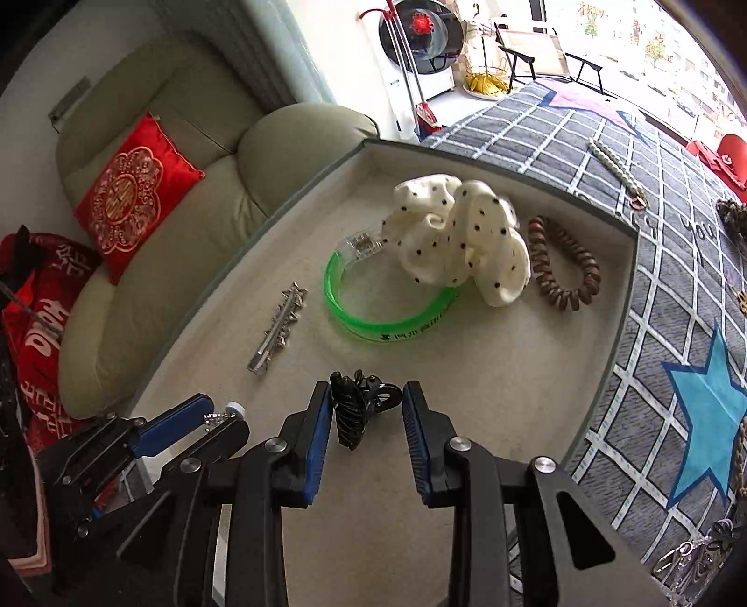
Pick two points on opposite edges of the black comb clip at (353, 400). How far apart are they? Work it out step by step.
Actual span: about 2.4 cm
Edge pixels: (330, 377), (371, 417)
Span in the image = sqrt((371 - 330)^2 + (417 - 377)^2) = 57 px
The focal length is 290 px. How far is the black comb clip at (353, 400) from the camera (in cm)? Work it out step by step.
Depth = focal length * actual span / span in the image = 290 * 2.4 / 57 = 12.2 cm
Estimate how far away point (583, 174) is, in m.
0.168
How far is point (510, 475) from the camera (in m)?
0.066
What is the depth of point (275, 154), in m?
0.424
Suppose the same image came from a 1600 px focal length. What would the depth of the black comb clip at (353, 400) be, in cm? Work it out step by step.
Depth = focal length * actual span / span in the image = 1600 * 2.4 / 57 = 67.4 cm
